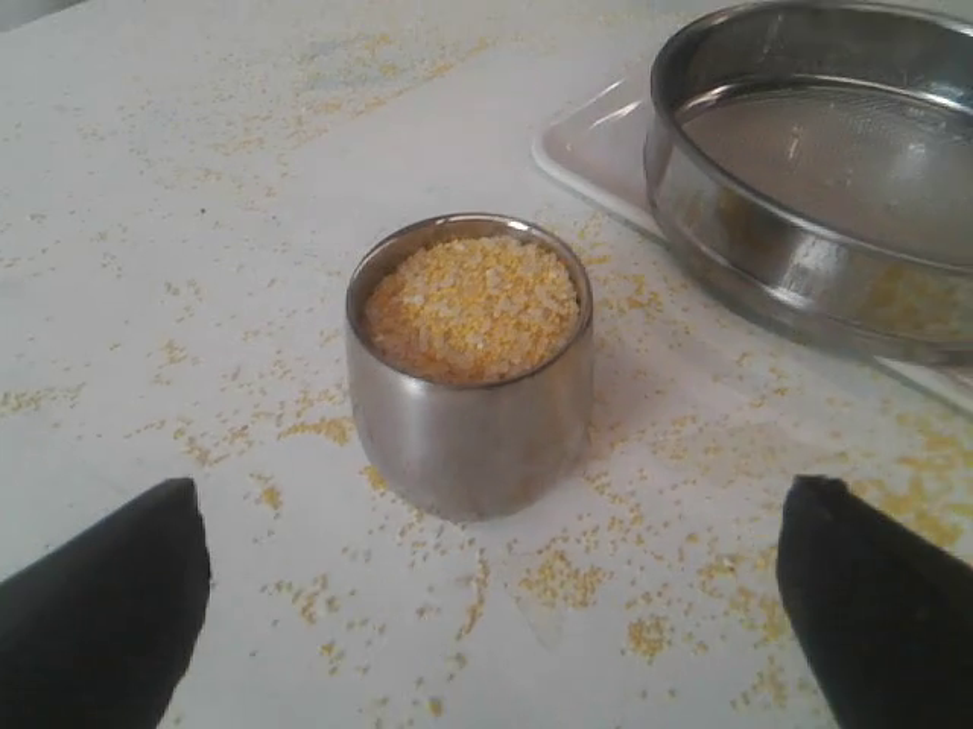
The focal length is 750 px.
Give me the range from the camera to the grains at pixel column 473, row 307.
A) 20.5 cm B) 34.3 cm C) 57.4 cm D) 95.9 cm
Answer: A
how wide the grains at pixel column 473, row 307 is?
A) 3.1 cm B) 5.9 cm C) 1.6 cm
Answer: B
